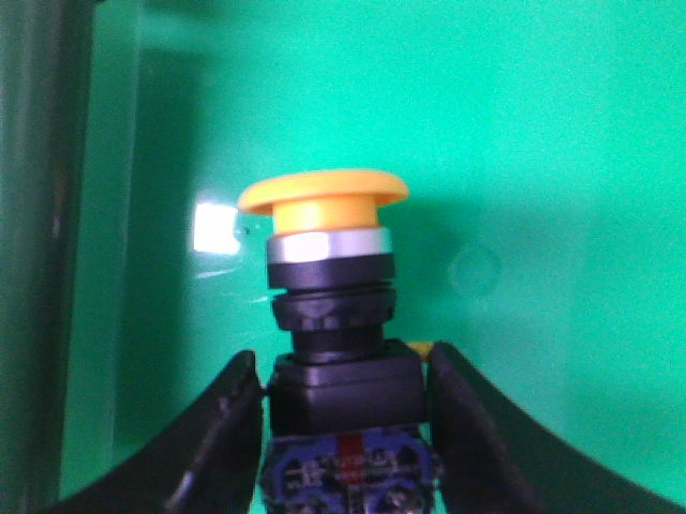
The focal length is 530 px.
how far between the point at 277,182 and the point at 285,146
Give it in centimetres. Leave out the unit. 5.6
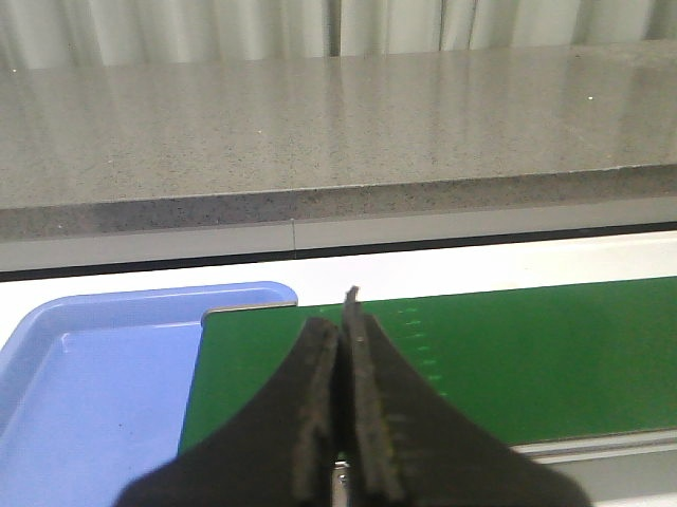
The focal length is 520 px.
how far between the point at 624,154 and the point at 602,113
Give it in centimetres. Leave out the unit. 15.0
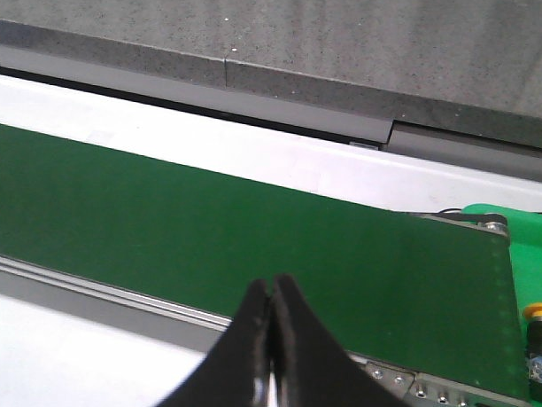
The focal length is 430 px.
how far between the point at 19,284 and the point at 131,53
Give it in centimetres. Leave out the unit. 31.5
